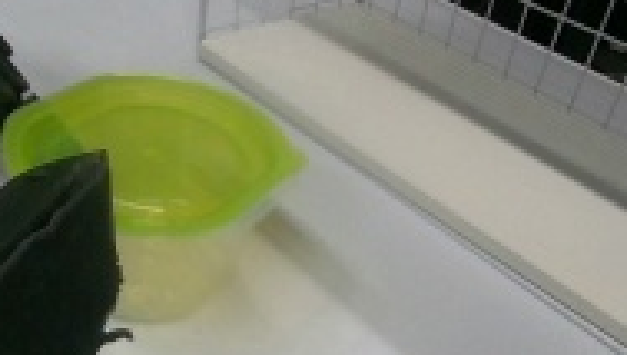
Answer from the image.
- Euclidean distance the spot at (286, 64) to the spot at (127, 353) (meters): 0.233
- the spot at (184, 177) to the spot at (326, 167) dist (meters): 0.099
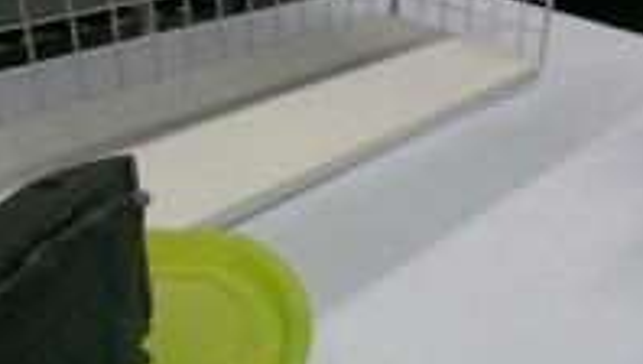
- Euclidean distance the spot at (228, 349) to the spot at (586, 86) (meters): 0.408
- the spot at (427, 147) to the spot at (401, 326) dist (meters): 0.161
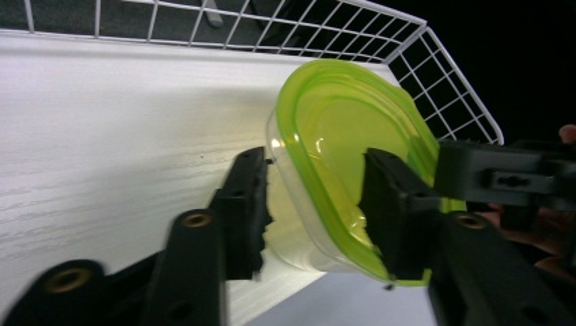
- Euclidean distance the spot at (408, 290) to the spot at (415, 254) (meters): 0.440
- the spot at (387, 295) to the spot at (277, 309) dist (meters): 0.189
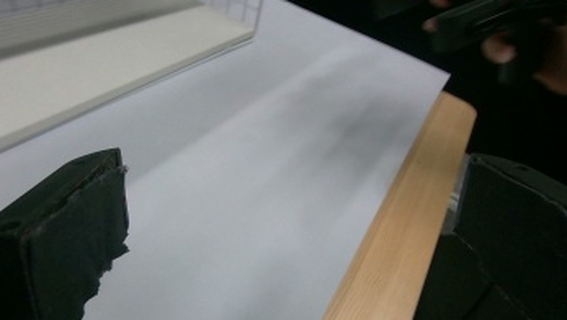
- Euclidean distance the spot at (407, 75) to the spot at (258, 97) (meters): 0.234
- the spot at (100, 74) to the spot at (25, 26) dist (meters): 0.100
